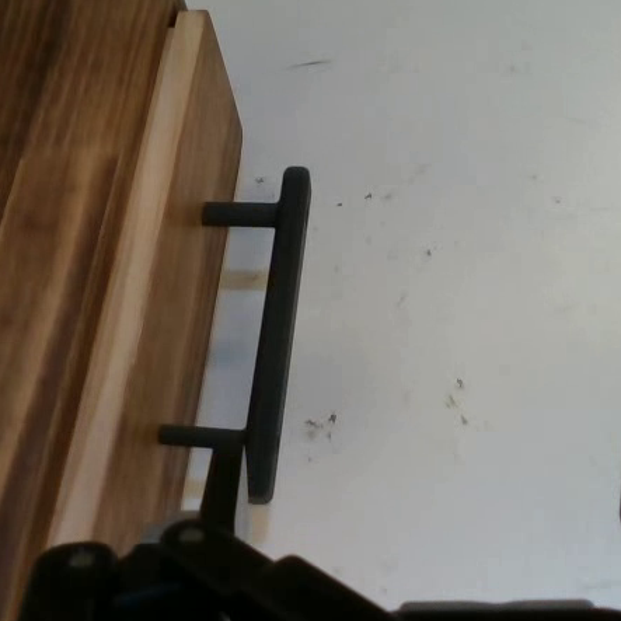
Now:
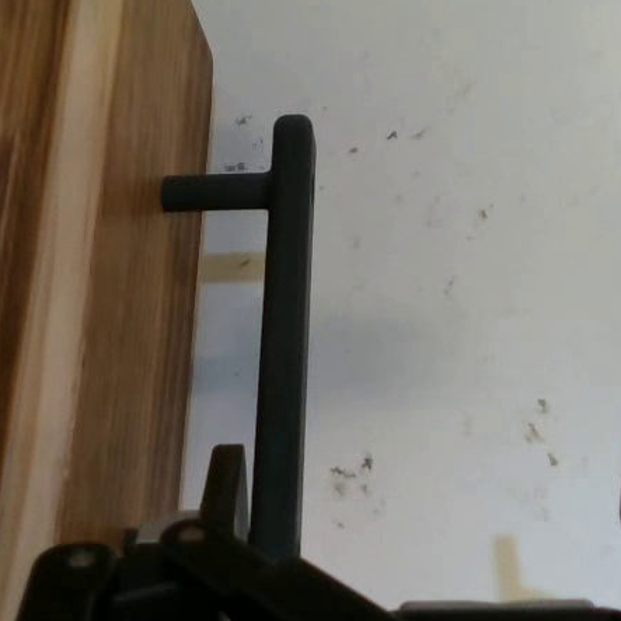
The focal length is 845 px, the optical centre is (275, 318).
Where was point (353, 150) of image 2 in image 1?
[339, 204]
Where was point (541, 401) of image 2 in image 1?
[459, 380]
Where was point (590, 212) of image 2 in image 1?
[504, 256]
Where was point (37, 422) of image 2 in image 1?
[117, 330]
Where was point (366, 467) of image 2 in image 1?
[331, 421]
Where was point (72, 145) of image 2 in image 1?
[152, 165]
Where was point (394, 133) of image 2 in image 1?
[370, 195]
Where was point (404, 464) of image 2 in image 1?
[358, 420]
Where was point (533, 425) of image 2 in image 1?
[452, 396]
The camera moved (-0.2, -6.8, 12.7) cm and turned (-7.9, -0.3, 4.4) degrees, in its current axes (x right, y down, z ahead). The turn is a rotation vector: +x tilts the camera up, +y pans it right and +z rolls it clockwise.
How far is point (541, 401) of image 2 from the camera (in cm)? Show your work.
Match in image 1: (459, 380)
Lens distortion: small
With the camera's turn undone = (459, 380) rotated by (7.9, 0.3, -4.4) degrees = (463, 249)
Shift in y = 249 − 401 = -152 px
Pixels from centre = 249 − 318 = -69 px
Depth = (focal length × move down − pixels from centre × move ahead) / shift = (845 × (-6.8) − (-69) × 12.7) / (-152) = (-5746 − (-876.3)) / (-152) = -4869.7 / (-152) = 32.0 cm
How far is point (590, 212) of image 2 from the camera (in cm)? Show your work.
Match in image 1: (504, 256)
Lens distortion: small
With the camera's turn undone = (504, 256) rotated by (7.9, 0.3, -4.4) degrees = (504, 119)
Shift in y = 119 − 212 = -93 px
Pixels from centre = 119 − 318 = -199 px
Depth = (focal length × move down − pixels from centre × move ahead) / shift = (845 × (-6.8) − (-199) × 12.7) / (-93) = (-5746 − (-2527.3)) / (-93) = -3218.7 / (-93) = 34.6 cm
